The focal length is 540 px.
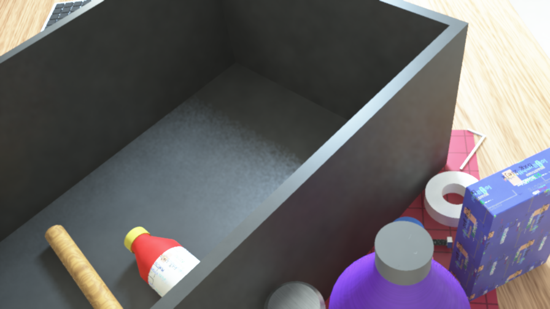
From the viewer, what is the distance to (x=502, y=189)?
1.540ft

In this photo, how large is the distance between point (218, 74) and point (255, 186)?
0.25m

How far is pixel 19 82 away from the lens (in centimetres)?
63.1

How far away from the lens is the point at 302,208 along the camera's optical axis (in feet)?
1.48

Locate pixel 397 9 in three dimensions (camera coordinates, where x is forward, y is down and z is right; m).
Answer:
(0.574, -0.155, 0.131)

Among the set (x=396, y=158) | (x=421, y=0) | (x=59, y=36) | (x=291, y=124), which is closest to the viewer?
(x=396, y=158)

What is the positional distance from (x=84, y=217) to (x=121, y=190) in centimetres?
6.0

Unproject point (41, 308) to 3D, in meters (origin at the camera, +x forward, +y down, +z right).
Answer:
(0.637, 0.184, -0.278)

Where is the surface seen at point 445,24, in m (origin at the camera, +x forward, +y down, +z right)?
(0.541, -0.132, 0.172)

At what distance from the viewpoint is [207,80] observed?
0.86 meters

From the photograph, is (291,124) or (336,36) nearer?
(336,36)

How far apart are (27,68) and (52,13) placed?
0.48 metres

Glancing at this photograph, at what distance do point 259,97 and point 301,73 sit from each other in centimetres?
8.5

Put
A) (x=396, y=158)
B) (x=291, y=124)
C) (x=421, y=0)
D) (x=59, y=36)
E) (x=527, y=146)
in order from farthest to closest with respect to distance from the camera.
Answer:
(x=421, y=0) → (x=291, y=124) → (x=527, y=146) → (x=59, y=36) → (x=396, y=158)

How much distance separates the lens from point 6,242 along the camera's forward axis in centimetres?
71.1

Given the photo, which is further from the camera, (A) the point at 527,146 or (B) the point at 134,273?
(A) the point at 527,146

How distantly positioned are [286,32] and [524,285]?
43.2 centimetres

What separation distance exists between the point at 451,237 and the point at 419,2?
1.607ft

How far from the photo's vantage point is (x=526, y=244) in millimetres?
530

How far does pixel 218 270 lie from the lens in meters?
0.40

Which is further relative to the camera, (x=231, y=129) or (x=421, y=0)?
(x=421, y=0)

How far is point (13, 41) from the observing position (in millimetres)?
1037

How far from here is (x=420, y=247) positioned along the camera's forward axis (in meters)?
0.28
